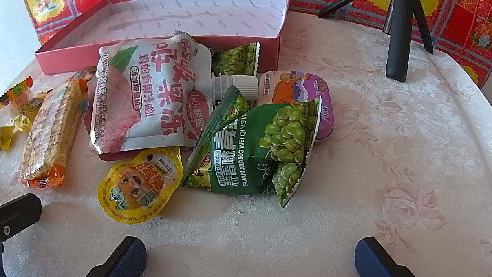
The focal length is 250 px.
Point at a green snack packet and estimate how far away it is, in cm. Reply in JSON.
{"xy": [238, 61], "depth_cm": 15.7}
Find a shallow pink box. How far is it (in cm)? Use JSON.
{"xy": [224, 15], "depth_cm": 26.1}
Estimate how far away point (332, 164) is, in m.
0.140
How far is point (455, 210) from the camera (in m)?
0.119
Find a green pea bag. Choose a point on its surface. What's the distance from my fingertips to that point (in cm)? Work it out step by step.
Where the fingertips would meet: at (254, 234), depth ≈ 12.9 cm
Green pea bag: at (247, 151), depth ≈ 11.1 cm
Ahead = object depth − fingertip depth = 11.1 − 12.9 = -1.8 cm
Right of the fingertips ≈ -0.3 cm
Down from the fingertips ≈ -4.3 cm
Distance = √(ahead² + right² + down²) = √((-1.8)² + (-0.3)² + (-4.3)²) = 4.7 cm
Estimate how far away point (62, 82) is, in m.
0.196
